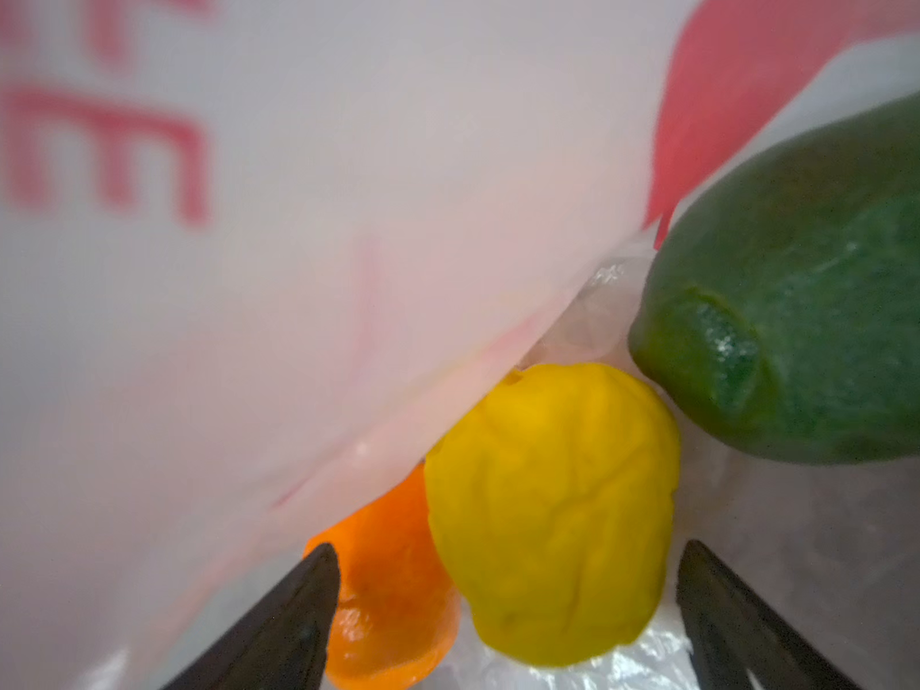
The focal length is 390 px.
To widen the gap between the yellow fruit at column 551, row 513 and the orange fruit at column 384, row 591 by moving only the orange fruit at column 384, row 591, should it be shoved right or left in the image?
Answer:
left
When the yellow fruit at column 551, row 513 is pulled away from the orange fruit at column 384, row 591, which side of the yellow fruit at column 551, row 513 goes last, right or left?
Answer:
left
